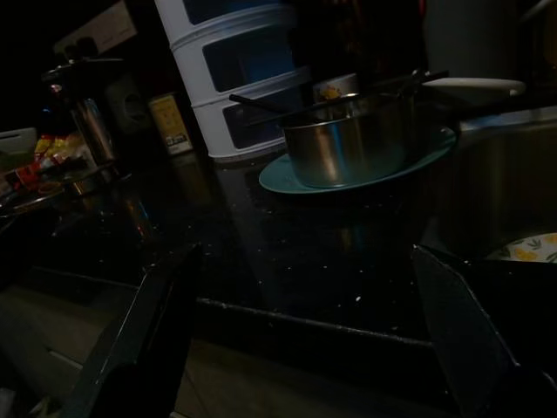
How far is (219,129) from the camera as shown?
598mm

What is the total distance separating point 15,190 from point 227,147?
2.008ft

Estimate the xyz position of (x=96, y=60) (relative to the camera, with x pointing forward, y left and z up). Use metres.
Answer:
(0.743, 0.386, 0.313)

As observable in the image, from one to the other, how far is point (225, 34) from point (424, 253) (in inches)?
20.72

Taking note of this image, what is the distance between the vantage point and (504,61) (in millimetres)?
461

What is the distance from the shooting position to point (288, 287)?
21.5cm

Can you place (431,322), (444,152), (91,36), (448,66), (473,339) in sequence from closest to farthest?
(473,339), (431,322), (444,152), (448,66), (91,36)

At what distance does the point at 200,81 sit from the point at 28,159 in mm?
834

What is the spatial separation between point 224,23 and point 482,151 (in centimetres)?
40.8

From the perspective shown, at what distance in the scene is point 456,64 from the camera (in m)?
0.472

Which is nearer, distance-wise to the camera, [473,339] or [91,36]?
[473,339]

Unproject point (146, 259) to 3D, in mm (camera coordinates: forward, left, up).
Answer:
(323, 120, -46)

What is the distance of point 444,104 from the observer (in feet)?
1.670

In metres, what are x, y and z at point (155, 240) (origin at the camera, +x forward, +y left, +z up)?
(0.364, 0.126, -0.032)

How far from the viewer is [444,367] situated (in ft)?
0.278

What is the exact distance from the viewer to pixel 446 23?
18.25 inches

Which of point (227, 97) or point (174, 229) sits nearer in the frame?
point (174, 229)

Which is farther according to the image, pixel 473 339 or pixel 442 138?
pixel 442 138

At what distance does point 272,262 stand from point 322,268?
1.59 inches

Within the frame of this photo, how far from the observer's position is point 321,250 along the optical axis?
24.8cm

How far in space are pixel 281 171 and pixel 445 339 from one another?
35.5cm

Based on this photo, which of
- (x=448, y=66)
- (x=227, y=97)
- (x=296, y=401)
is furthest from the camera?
(x=227, y=97)

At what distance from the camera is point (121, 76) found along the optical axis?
77.8 cm
